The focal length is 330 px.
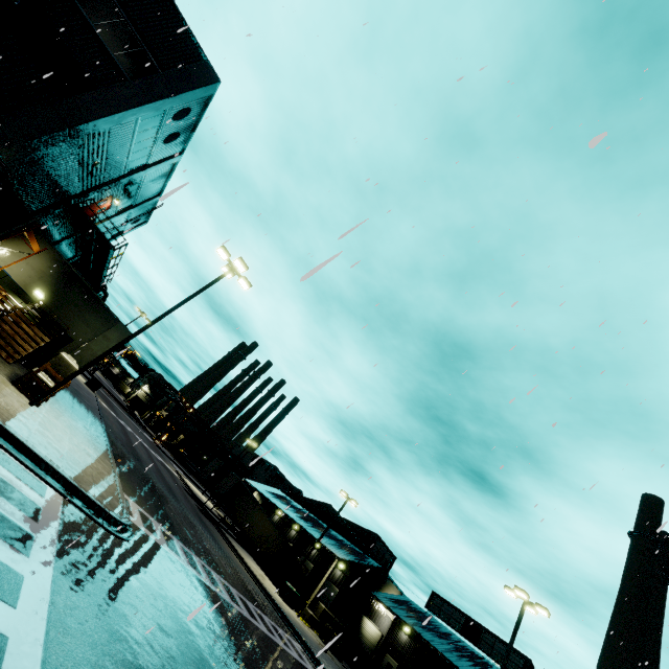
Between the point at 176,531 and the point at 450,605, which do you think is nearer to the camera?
the point at 176,531

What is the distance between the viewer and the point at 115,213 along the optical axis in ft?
90.2

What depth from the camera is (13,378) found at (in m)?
14.1

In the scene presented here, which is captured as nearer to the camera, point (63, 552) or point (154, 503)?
point (63, 552)

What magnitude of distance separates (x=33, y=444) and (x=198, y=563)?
973 cm

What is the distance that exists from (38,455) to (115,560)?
3.51 m

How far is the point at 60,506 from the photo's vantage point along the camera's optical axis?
27.6 feet

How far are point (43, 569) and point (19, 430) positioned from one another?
17.4 ft

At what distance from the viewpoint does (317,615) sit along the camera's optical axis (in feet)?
97.4

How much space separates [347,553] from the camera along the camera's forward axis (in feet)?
114

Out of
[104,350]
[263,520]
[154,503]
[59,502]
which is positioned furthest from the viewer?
[263,520]

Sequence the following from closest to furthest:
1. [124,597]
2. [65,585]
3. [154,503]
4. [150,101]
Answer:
[65,585] < [124,597] < [150,101] < [154,503]

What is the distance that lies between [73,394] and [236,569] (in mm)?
16731

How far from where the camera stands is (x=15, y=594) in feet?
16.0

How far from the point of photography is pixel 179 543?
51.1ft

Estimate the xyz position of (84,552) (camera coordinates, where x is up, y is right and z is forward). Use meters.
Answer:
(-4.92, -5.65, 7.55)

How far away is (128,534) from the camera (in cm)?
1055

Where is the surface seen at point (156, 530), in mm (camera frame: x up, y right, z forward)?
(-8221, -7476, 14031)

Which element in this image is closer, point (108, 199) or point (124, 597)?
point (124, 597)

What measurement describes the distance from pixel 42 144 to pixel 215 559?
22099 mm

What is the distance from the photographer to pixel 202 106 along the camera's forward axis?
1866cm

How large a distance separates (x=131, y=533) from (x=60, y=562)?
5.05 m

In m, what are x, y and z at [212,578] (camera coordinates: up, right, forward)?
(-11.21, -5.59, 15.36)
